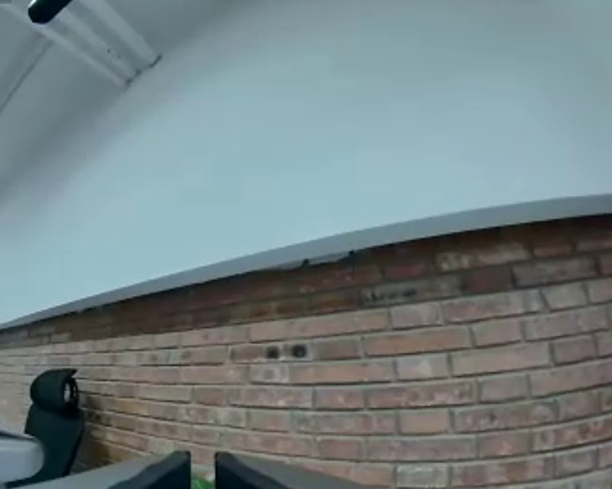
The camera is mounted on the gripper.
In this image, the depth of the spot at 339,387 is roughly 0.623 m.
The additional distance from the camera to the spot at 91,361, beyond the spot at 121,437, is 0.171 m.
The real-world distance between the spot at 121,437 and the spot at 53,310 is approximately 0.652 m.
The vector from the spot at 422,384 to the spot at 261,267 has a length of 0.471 m.
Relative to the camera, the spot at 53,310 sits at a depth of 0.879 m.
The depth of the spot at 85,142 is 1.282 m.
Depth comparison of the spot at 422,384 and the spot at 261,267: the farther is the spot at 261,267.
